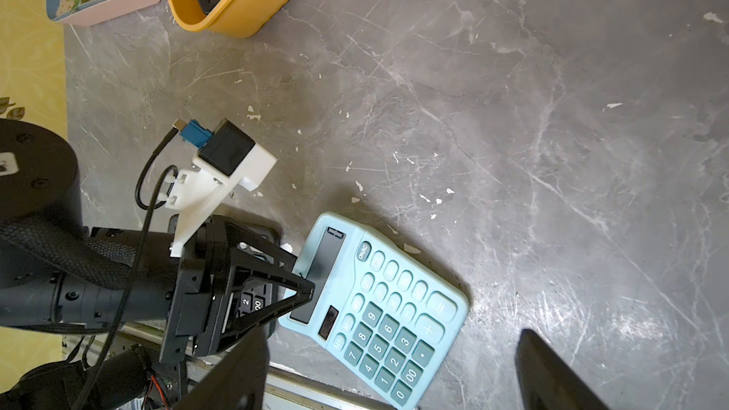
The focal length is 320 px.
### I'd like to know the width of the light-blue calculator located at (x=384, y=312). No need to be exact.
6 in or so.

